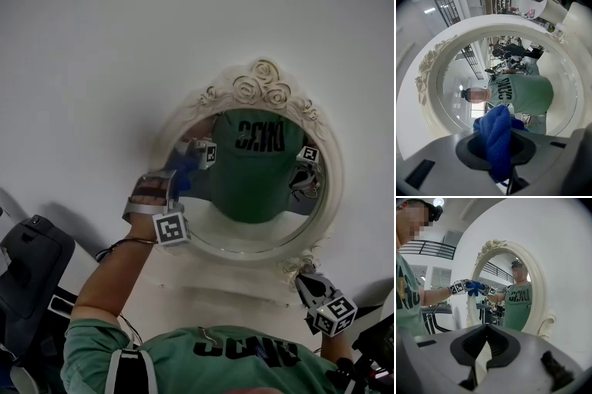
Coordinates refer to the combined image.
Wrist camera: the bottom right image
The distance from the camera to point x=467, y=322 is 20.0 in.
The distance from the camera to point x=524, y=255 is 7.4 in.
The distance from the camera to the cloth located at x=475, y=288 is 18.7 in.
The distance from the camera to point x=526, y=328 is 7.1 in.
